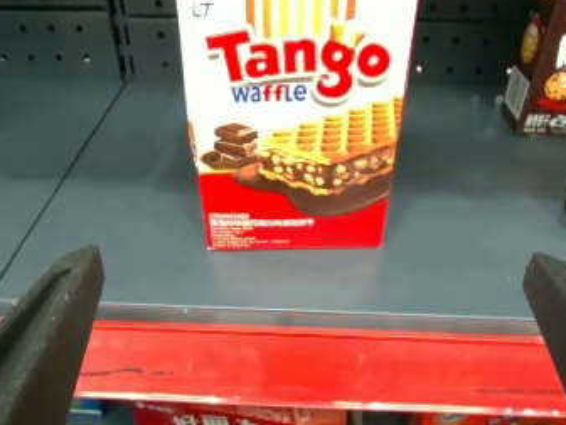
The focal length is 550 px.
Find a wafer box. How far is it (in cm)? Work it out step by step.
Location: (299, 117)
Opposite edges: (187, 115), (401, 115)
Apparent size = 401 − 187 = 214 px
True size ≈ 9.4 cm
Depth = focal length × true size / apparent size = 550 × 9.4 / 214 = 24.2 cm
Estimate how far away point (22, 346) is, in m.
0.092
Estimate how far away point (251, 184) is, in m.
0.265
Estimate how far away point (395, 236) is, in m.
0.294
